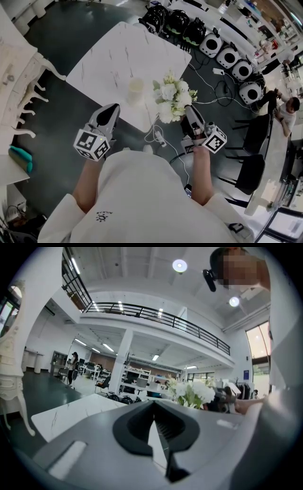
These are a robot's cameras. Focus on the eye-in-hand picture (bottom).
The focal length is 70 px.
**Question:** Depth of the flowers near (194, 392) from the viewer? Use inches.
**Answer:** The flowers near (194, 392) sits about 7.4 inches away.

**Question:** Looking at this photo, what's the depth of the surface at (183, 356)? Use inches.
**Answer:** Looks like 161.2 inches.

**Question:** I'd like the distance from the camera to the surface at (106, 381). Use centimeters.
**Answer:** 286.3 centimeters or so.

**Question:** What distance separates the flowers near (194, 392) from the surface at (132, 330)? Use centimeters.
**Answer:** I'd say 240.1 centimeters.

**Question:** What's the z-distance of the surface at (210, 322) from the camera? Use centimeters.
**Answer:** 347.0 centimeters, roughly.

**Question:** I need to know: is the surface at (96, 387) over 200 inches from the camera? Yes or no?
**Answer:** no

